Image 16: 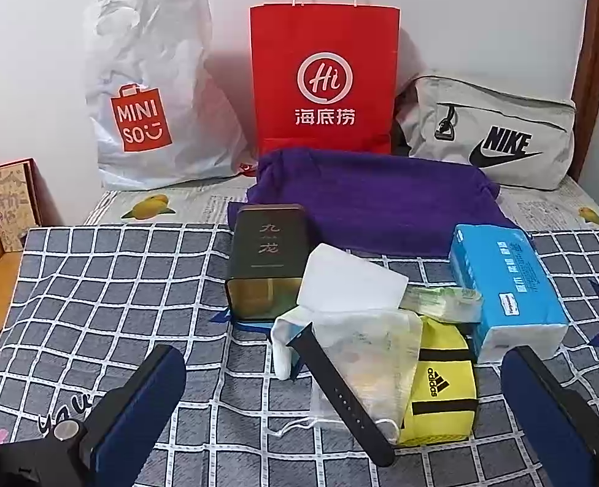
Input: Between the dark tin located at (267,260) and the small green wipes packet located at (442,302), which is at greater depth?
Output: The dark tin.
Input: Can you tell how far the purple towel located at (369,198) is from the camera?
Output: 54.5 cm.
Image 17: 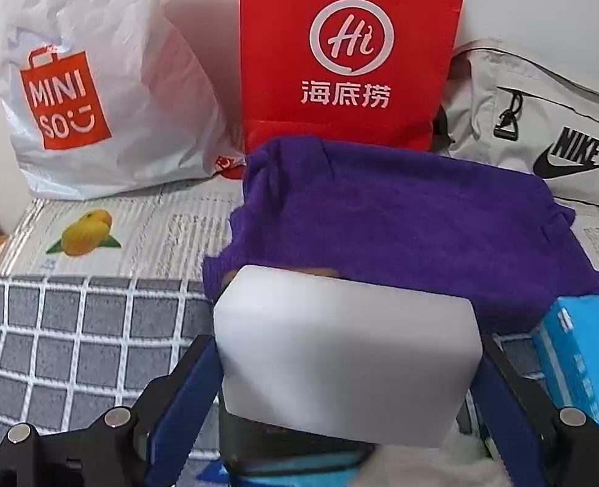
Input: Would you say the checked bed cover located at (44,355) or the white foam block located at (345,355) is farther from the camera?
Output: The checked bed cover.
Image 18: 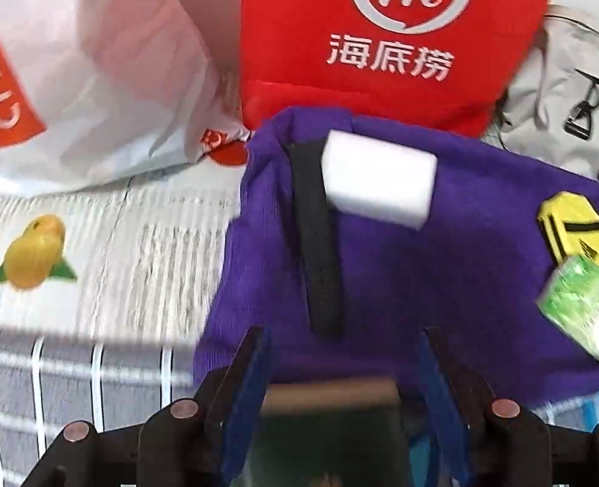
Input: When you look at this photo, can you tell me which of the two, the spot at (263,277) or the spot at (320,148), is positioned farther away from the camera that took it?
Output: The spot at (320,148).
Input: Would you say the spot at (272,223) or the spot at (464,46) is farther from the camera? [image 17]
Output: The spot at (464,46).
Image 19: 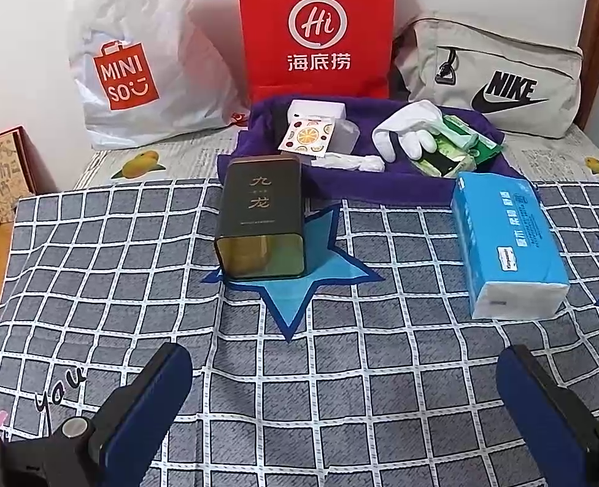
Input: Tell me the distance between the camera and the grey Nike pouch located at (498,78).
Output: 49.6 cm.
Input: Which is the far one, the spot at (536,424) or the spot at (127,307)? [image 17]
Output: The spot at (127,307).
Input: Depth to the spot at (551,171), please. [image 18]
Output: 29.3 cm.
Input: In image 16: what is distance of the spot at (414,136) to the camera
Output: 61.6 cm.
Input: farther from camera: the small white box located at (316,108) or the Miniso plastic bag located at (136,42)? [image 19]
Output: The small white box.
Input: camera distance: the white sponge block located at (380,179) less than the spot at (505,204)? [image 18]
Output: Yes.
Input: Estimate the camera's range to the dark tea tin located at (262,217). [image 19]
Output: 33.2 cm.
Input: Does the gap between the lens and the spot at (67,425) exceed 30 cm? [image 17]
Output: No.
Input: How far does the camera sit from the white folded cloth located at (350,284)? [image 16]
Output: 29.3 cm.
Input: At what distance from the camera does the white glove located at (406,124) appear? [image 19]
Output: 44.2 cm.
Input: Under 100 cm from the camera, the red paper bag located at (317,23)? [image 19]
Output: Yes.
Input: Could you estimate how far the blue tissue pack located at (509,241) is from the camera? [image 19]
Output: 29.8 cm.
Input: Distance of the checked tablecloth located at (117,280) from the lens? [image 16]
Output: 41.8 cm.
